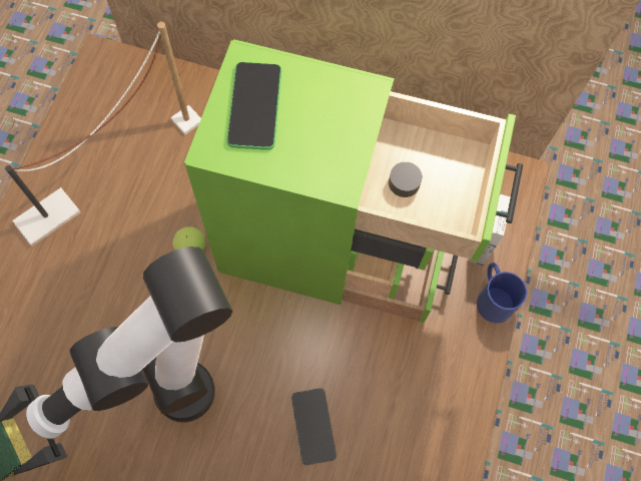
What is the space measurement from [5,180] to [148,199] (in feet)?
4.15

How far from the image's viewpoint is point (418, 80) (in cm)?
185.2

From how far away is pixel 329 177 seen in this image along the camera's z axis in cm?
117.3

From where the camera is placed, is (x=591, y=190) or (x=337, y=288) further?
(x=591, y=190)

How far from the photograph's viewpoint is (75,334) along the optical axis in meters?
1.59

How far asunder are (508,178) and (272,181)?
785mm

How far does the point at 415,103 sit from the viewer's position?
49.72 inches

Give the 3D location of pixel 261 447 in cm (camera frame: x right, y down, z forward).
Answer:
(-11.9, 42.1, 151.5)

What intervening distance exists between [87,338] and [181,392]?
0.799ft

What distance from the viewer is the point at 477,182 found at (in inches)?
50.65

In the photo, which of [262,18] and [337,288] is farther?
[262,18]

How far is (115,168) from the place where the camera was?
1.74 m

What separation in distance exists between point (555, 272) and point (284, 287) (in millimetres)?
1369

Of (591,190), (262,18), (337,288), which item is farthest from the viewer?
(591,190)

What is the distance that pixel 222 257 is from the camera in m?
1.55

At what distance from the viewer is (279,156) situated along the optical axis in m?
1.19

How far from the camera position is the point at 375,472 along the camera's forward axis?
59.15 inches

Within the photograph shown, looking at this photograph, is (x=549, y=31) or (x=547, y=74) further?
(x=547, y=74)

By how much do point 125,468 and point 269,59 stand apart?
85.4cm

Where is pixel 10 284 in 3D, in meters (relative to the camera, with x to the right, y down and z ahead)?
(-0.678, 0.095, 1.629)

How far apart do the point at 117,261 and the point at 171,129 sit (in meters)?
0.35

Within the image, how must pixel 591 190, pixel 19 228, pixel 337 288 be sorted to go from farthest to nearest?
1. pixel 591 190
2. pixel 19 228
3. pixel 337 288

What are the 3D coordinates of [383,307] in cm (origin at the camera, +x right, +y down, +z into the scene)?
(13.4, 14.3, 159.5)
